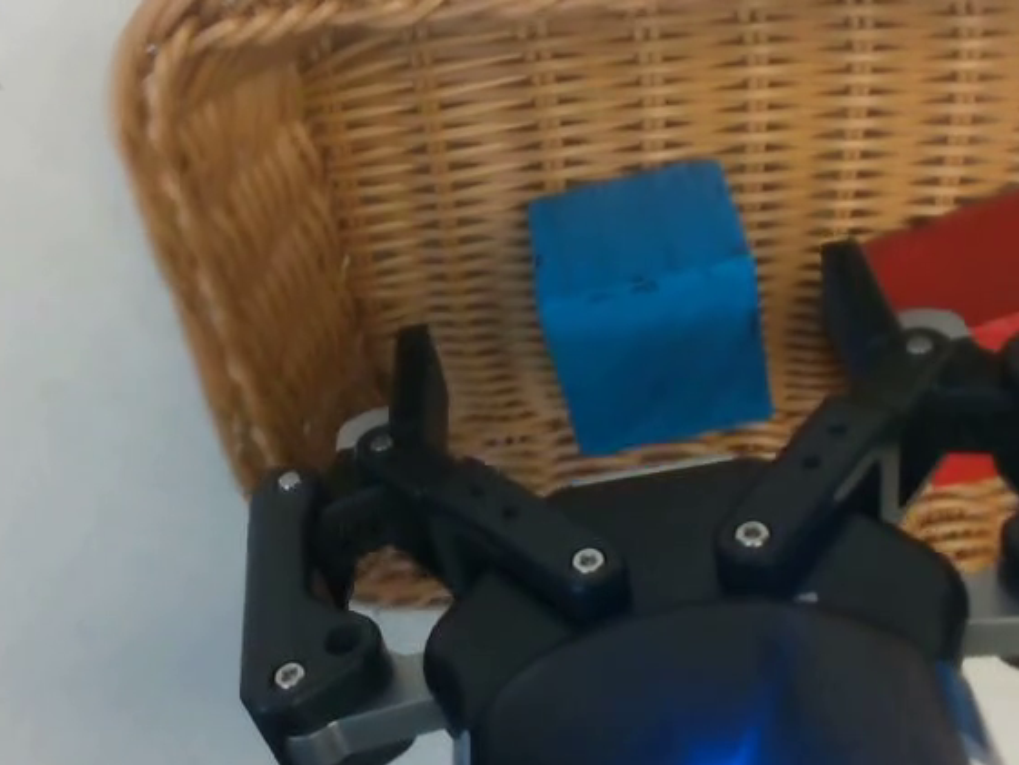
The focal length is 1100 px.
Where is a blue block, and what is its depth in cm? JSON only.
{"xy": [645, 271], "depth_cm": 25.1}
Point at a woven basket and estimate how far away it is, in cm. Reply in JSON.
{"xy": [338, 158], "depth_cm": 28.8}
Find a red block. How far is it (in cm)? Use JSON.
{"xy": [976, 262], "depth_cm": 27.6}
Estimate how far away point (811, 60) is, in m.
0.270
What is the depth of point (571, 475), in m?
0.344
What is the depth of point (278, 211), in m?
0.278
